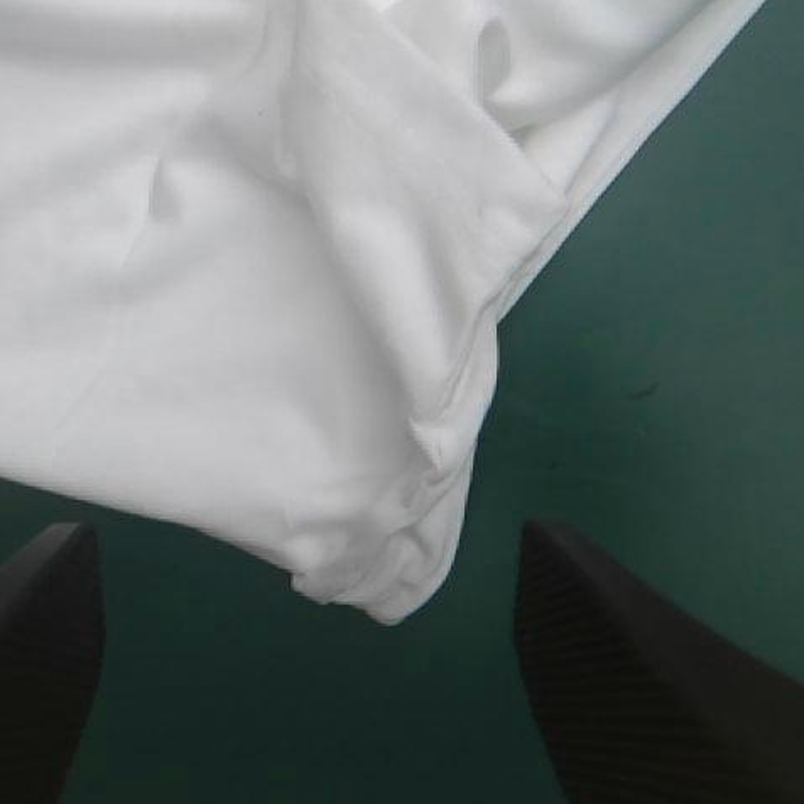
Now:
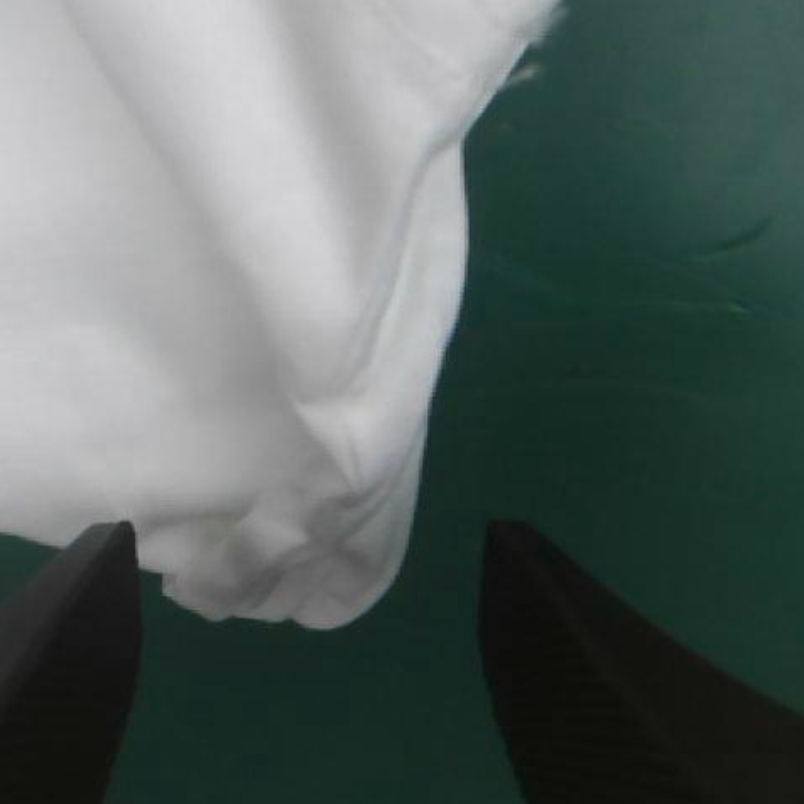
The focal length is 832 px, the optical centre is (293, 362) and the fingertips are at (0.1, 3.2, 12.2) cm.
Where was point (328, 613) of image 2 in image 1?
[400, 602]
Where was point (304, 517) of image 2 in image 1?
[406, 496]
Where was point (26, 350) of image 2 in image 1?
[237, 420]
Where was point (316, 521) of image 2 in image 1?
[413, 496]
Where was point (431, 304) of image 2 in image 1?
[480, 386]
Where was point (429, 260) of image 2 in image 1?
[480, 367]
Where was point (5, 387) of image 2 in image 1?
[222, 440]
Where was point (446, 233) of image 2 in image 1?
[488, 356]
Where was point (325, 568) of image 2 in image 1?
[407, 553]
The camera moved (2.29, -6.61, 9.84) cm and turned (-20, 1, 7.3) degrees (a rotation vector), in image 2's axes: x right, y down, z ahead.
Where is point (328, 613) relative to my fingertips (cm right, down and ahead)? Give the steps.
In image 1: (400, 602)
Lens distortion: small
Without the rotation = (400, 602) rotated by (20, -1, -7.3) degrees = (392, 292)
Disparity in y = 292 - 613 = -321 px
Pixels from centre = 292 - 362 = -70 px
Depth = (focal length × move down - pixels from centre × move ahead) / disparity = (832 × (-6.61) - (-70) × 9.84) / (-321) = (-5499.52 - (-688.8)) / (-321) = -4810.72 / (-321) = 15.0 cm
Right of the camera = (x - centre x) × depth / focal length = (328 - 293) × 15.0 / 832 = 0.6 cm
Down from the camera = (y - centre y) × depth / focal length = (613 - 362) × 15.0 / 832 = 4.5 cm
From the fingertips = (right, down, depth) - fingertips = (0.6, 4.5, 15.0) - (0.1, 3.2, 12.2) = (0.5, 1.3, 2.8) cm
Is that point where the fingertips would close? no
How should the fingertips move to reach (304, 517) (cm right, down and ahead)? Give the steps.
In image 1: (406, 496)
Lens distortion: small
Without the rotation = (406, 496) rotated by (20, -1, -7.3) degrees = (389, 189)
Disparity in y = 189 - 517 = -328 px
Pixels from centre = 189 - 362 = -173 px
Depth = (focal length × move down - pixels from centre × move ahead) / disparity = (832 × (-6.61) - (-173) × 9.84) / (-328) = (-5499.52 - (-1702.32)) / (-328) = -3797.2 / (-328) = 11.6 cm
Right of the camera = (x - centre x) × depth / focal length = (304 - 293) × 11.6 / 832 = 0.2 cm
Down from the camera = (y - centre y) × depth / focal length = (517 - 362) × 11.6 / 832 = 2.2 cm
From the fingertips = (right, down, depth) - fingertips = (0.2, 2.2, 11.6) - (0.1, 3.2, 12.2) = (0.1, -1.0, -0.6) cm
Is that point where the fingertips would close? maybe
